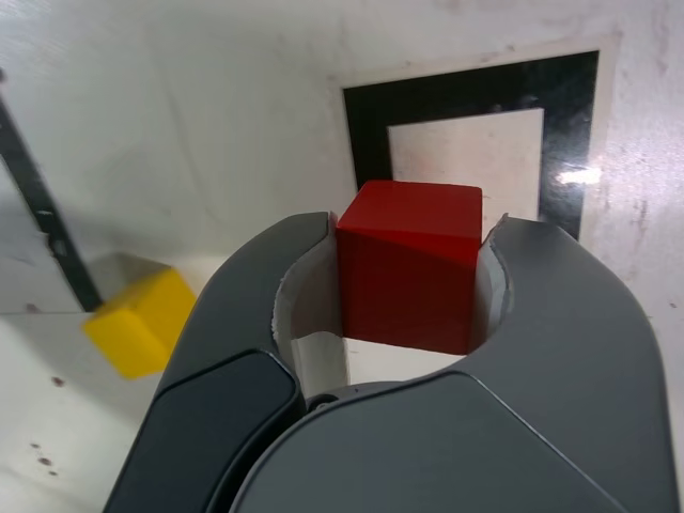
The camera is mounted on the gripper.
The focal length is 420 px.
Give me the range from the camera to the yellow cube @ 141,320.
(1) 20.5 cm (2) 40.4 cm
1
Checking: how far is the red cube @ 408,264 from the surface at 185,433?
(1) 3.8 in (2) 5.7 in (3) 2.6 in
3
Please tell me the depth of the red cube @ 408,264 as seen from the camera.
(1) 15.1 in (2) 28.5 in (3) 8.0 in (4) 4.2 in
4
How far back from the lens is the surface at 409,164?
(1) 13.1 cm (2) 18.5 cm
2
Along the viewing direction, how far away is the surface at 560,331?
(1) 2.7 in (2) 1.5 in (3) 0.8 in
1
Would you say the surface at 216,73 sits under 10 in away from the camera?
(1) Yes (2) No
1
